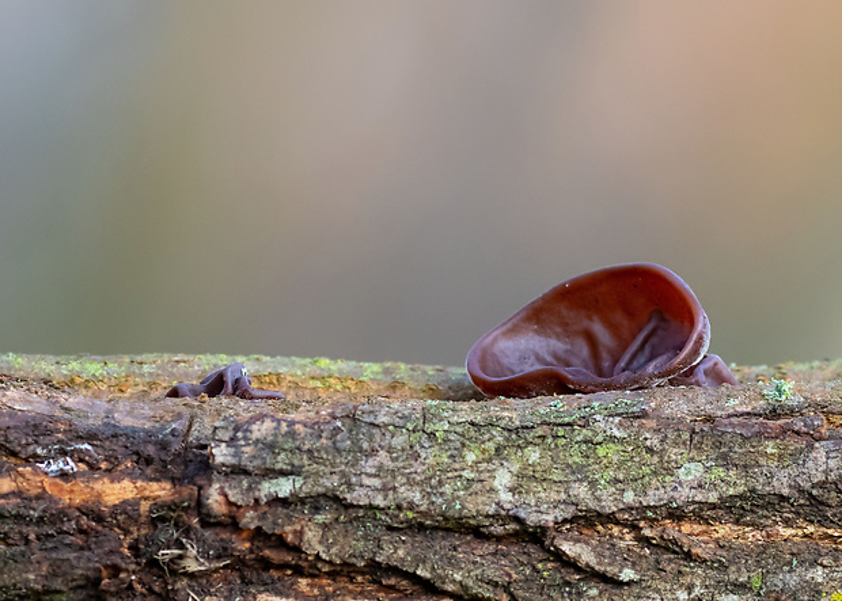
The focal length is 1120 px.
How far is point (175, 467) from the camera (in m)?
0.140
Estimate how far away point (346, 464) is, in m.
0.142
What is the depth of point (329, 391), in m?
0.189
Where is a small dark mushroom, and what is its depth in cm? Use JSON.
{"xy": [600, 337], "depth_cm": 18.9}
